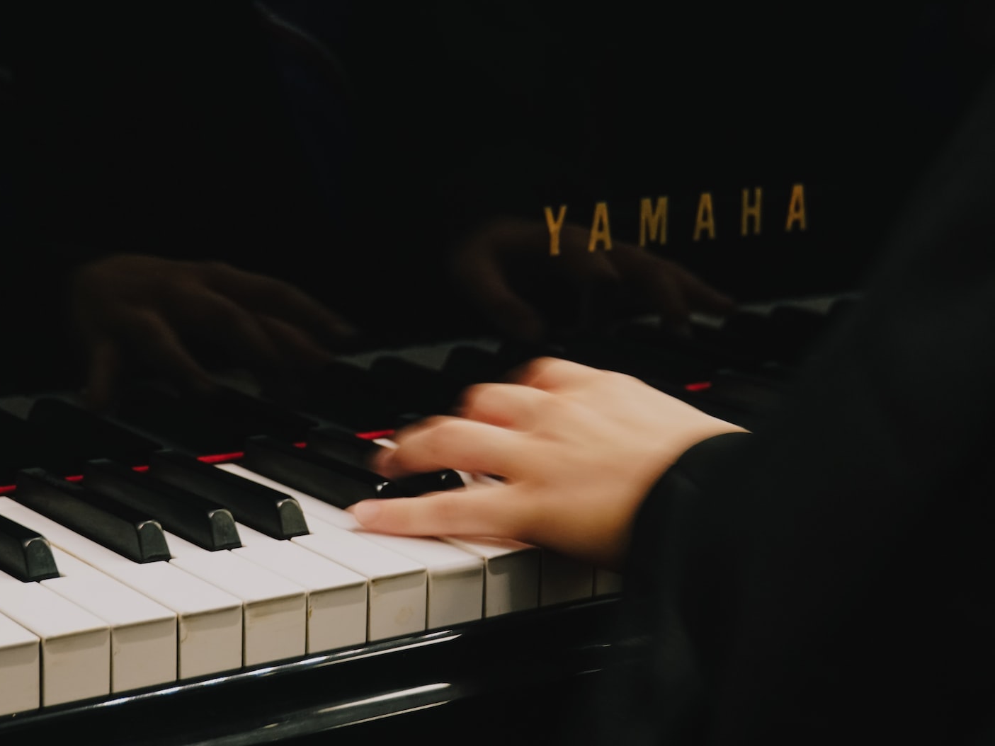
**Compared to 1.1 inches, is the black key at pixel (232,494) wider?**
no

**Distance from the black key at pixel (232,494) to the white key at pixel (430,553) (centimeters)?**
8.8 centimeters

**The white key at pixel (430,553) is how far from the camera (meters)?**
0.778 meters

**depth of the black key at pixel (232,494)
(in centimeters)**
82.2 centimeters

